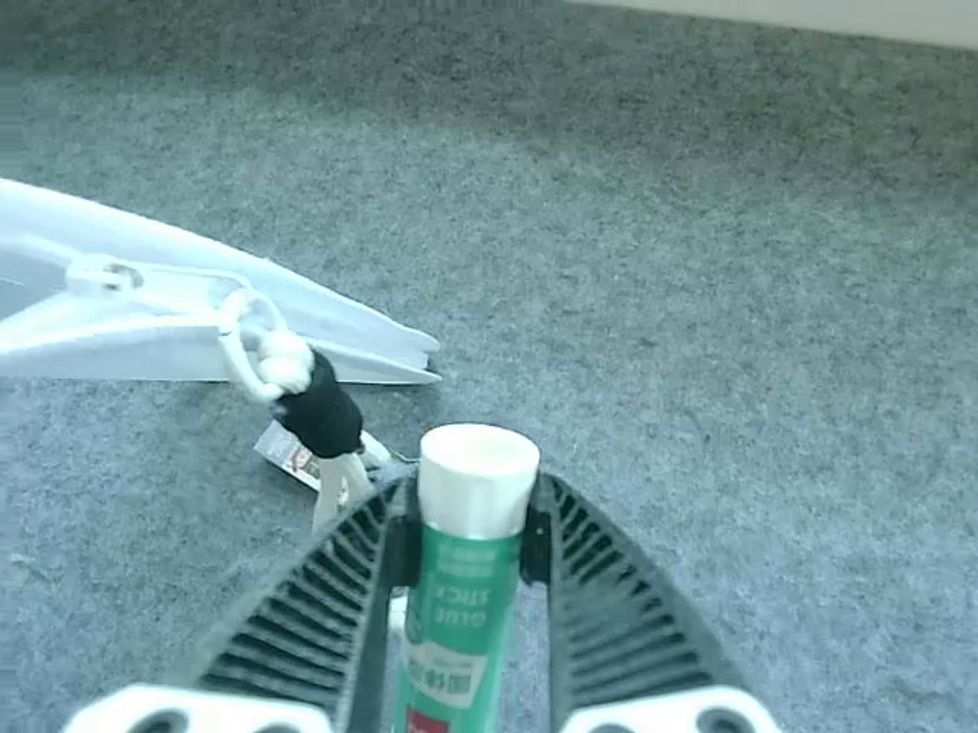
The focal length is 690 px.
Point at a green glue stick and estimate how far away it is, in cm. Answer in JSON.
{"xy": [477, 472], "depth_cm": 11.5}
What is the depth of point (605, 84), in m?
0.39
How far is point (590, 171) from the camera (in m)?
0.36
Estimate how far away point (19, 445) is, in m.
0.34
